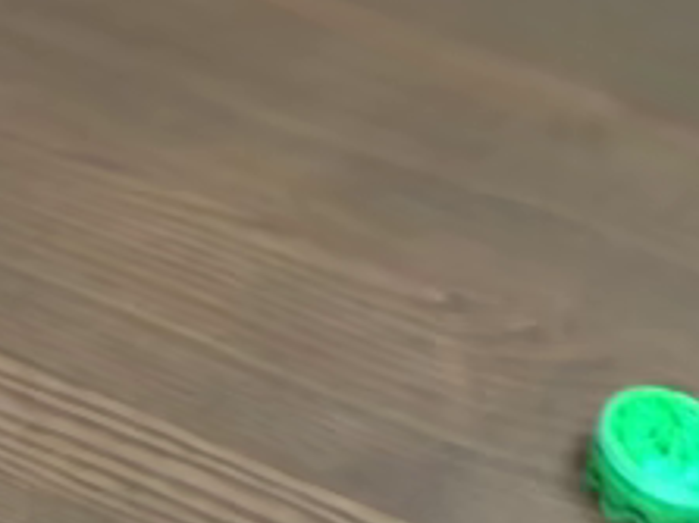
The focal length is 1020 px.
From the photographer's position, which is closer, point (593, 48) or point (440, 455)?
point (440, 455)

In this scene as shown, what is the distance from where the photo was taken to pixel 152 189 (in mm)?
432

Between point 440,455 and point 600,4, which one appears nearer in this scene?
point 440,455

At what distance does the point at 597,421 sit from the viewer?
0.363 meters

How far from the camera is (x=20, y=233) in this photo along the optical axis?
0.392 meters

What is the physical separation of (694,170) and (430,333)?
0.232m

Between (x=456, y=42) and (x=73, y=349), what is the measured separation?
0.349m

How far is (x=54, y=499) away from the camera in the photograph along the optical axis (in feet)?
0.964

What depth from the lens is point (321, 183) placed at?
459 mm

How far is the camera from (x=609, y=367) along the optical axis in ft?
1.275

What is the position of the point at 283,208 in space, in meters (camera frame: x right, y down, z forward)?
(-0.026, -0.022, 0.437)

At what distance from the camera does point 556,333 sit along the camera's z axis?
40.1 cm

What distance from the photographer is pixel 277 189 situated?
1.477 ft

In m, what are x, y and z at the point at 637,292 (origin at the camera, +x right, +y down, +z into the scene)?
(0.126, 0.014, 0.436)

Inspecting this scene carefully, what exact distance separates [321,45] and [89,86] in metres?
0.139

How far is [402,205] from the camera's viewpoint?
457 mm

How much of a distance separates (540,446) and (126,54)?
0.297 m

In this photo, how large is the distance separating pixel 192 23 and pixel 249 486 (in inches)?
12.73

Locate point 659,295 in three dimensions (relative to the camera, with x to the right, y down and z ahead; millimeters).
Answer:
(136, 15, 437)

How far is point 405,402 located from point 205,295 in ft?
0.280
